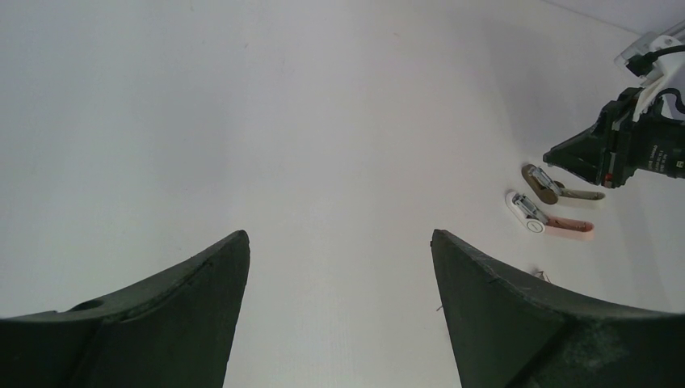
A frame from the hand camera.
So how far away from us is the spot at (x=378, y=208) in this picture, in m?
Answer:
0.413
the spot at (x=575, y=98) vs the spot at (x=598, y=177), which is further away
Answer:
spot at (x=575, y=98)
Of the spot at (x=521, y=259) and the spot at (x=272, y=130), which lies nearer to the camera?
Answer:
spot at (x=272, y=130)
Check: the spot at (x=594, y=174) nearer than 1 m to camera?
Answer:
yes
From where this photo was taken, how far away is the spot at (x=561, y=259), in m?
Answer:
0.494
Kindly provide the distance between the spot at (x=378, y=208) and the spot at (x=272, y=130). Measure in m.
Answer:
0.151
